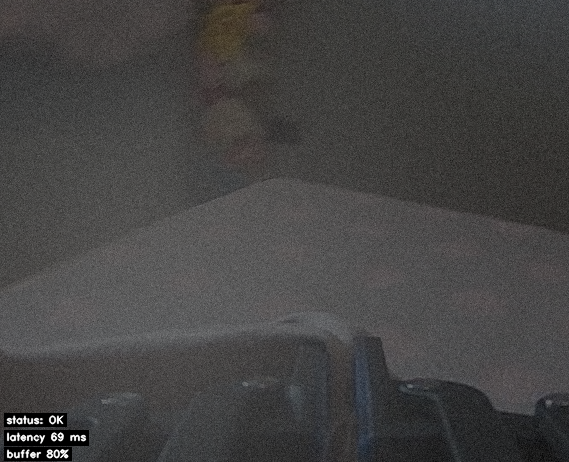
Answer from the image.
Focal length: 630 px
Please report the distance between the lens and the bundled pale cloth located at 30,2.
It's roughly 1.41m from the lens.
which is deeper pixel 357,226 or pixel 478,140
Farther: pixel 478,140
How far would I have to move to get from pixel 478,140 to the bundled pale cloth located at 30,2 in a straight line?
They're about 1.35m apart.
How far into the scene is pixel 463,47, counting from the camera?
Somewhere near 1.84m.
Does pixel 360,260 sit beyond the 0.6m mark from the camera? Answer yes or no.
Yes.
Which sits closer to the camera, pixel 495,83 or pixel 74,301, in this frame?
I'd say pixel 74,301.
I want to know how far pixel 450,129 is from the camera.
It's 1.94m away.
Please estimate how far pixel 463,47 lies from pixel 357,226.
~1.00m
